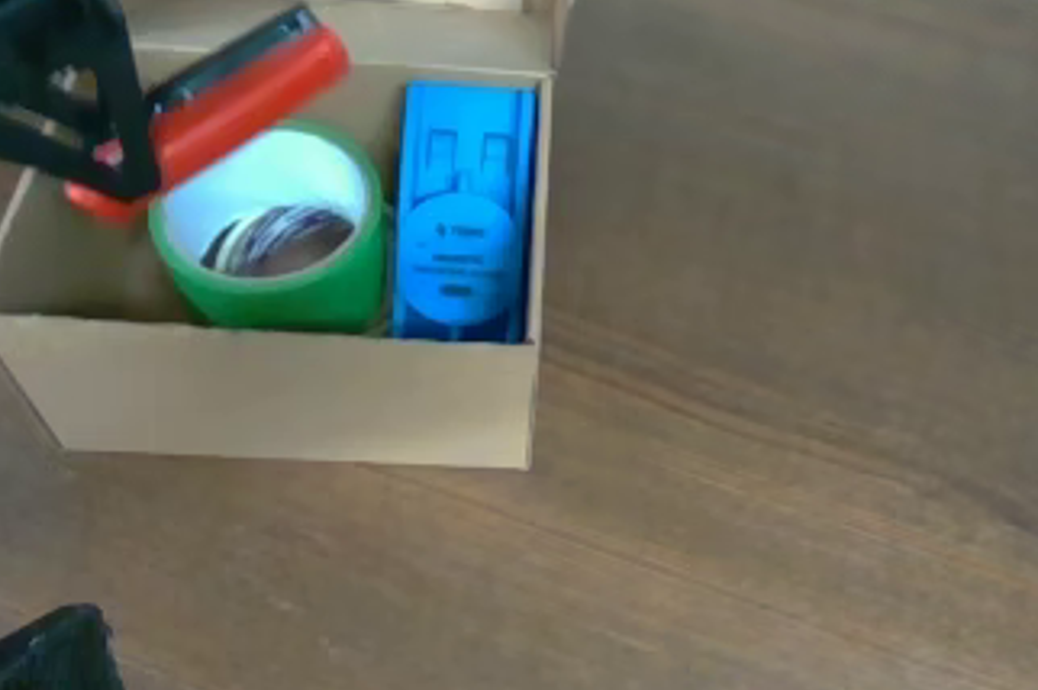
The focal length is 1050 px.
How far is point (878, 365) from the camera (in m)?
0.497
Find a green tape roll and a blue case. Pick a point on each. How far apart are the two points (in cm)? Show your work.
Green tape roll: at (262, 214), depth ≈ 45.5 cm
Blue case: at (469, 124), depth ≈ 43.6 cm
Gap across the image ≈ 10.0 cm
Depth gap = 45.5 - 43.6 = 1.9 cm
Total distance = √(gap across the image² + depth gap²) = √(10.0² + 1.9²) = 10.2 cm
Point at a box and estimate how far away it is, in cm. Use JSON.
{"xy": [440, 1], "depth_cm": 54.5}
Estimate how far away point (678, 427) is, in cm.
46.4
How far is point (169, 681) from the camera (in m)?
0.379
